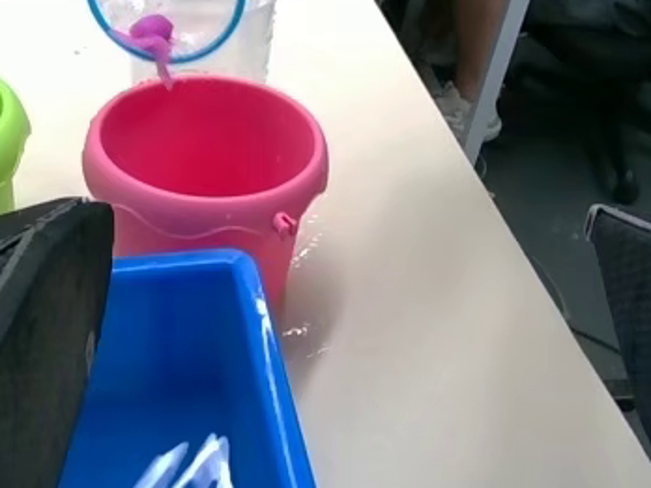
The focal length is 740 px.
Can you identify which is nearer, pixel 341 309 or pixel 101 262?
pixel 101 262

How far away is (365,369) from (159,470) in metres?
0.113

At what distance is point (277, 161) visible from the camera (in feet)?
1.177

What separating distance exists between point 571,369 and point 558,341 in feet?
0.062

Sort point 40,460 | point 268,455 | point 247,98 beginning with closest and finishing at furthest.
point 40,460
point 268,455
point 247,98

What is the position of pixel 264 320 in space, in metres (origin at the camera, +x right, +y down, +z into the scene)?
(-0.021, 0.027, 0.262)

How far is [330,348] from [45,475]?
0.298 meters

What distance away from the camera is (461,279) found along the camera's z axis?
1.383 ft

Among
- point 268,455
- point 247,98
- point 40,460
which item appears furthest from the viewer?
point 247,98

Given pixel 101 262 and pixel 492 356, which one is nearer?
pixel 101 262

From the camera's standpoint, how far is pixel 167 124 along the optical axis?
0.359m

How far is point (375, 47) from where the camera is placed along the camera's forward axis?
656 mm

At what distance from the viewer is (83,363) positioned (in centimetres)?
8.7

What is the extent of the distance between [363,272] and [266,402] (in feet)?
0.608

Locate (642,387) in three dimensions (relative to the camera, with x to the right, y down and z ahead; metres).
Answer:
(0.038, 0.017, 0.088)

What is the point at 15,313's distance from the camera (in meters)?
0.066

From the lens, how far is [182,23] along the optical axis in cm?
34.6

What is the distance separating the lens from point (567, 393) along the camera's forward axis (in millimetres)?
366

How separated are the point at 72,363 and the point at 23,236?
0.053 ft

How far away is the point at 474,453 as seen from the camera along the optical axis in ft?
1.092

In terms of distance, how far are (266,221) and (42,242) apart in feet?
0.763

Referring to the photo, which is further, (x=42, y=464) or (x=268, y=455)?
(x=268, y=455)

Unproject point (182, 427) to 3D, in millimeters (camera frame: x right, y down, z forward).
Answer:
(-58, 74, 303)
